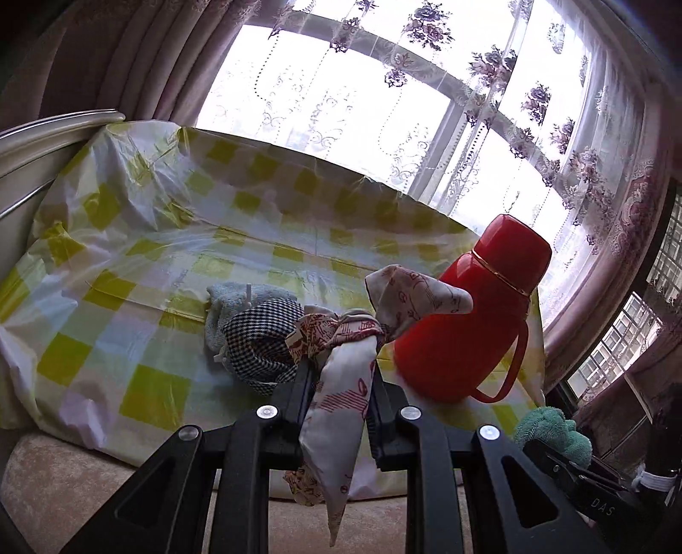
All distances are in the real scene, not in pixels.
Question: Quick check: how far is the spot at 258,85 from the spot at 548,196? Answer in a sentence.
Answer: That's roughly 104.2 centimeters.

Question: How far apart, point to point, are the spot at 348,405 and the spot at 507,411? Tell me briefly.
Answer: Somewhere around 38.3 centimeters.

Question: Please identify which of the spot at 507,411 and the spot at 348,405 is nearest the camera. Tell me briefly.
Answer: The spot at 348,405.

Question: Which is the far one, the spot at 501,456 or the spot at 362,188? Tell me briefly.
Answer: Farther: the spot at 362,188

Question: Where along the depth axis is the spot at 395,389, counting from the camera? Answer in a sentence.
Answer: It's 9.5 centimeters away.

